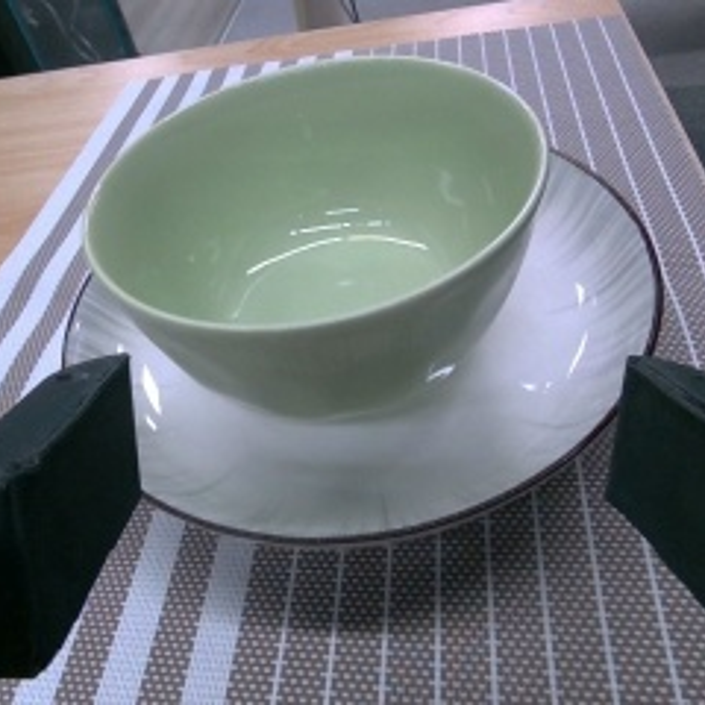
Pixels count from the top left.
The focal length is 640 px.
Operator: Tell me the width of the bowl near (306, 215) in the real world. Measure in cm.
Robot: 11.1 centimetres.
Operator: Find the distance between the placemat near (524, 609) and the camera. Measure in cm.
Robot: 15.5 centimetres.
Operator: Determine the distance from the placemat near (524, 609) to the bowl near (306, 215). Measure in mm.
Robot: 145 millimetres.
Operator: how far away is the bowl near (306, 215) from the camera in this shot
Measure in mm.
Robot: 229 millimetres.
